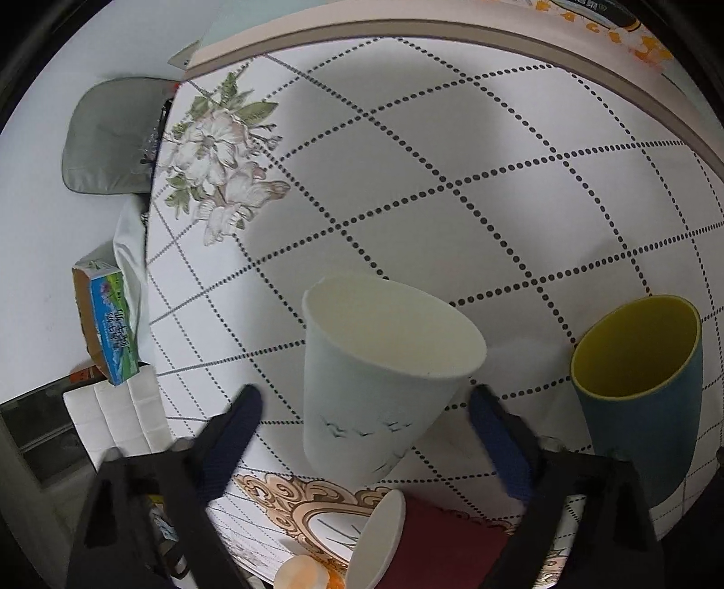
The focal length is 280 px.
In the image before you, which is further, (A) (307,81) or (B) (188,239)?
(B) (188,239)

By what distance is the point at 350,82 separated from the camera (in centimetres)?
13.3

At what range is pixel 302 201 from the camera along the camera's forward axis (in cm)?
16.0

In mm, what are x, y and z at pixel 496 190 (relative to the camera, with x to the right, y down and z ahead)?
(67, -60, 122)

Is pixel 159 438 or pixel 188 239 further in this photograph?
pixel 159 438

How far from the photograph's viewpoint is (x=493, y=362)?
140 mm

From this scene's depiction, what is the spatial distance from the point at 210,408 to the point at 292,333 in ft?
0.50

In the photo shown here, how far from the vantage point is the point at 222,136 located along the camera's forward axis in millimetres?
172

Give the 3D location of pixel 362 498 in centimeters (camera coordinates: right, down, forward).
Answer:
(-0.2, 16.1, 19.6)

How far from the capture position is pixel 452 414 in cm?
15.3

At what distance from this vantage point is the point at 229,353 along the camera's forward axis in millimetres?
210

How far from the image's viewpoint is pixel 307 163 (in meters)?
0.15

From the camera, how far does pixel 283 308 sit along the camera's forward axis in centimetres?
18.0

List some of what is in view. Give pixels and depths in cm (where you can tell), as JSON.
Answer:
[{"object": "dark red paper cup", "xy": [424, 544]}, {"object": "dark blue cup", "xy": [643, 394]}, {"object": "white tablecloth", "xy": [453, 181], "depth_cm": 12.9}, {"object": "white paper cup", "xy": [376, 376]}]

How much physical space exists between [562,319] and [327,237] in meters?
0.14

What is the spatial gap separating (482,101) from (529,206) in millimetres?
65

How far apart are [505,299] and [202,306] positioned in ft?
0.75

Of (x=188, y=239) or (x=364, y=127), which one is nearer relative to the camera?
(x=364, y=127)
